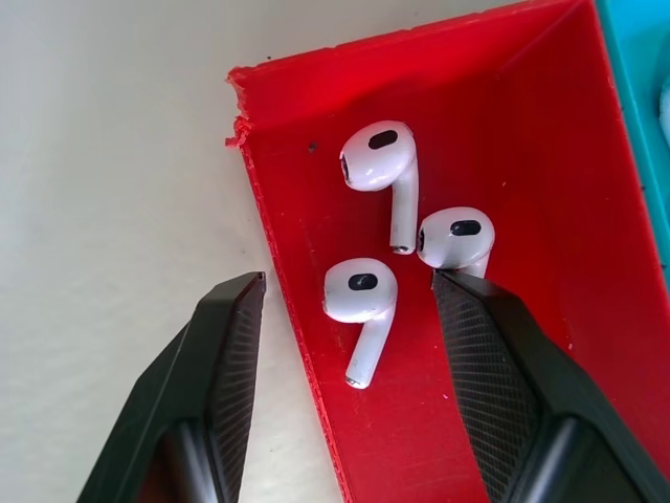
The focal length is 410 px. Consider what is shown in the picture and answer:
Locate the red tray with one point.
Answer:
[504, 126]

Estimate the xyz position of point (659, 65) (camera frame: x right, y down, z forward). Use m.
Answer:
(0.101, -0.056, 0.123)

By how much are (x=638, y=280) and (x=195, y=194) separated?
0.404 ft

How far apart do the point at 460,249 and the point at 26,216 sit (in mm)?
126

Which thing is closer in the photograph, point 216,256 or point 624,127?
point 624,127

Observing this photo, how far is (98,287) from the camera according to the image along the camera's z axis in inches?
4.93

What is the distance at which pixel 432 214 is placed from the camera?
0.113 meters

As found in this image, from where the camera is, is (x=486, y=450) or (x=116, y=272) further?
(x=116, y=272)

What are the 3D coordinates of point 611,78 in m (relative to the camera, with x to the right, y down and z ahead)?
(0.067, -0.040, 0.095)

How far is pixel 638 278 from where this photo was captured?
0.101 meters

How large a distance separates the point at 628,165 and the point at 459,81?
50mm

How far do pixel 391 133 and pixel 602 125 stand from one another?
51mm

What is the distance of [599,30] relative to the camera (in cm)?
9.4

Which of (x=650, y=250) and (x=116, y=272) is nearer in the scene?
(x=650, y=250)

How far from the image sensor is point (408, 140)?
107 millimetres

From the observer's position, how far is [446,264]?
0.355 feet

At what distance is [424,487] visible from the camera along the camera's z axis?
0.408 feet

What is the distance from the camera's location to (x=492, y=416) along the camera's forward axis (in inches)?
2.79
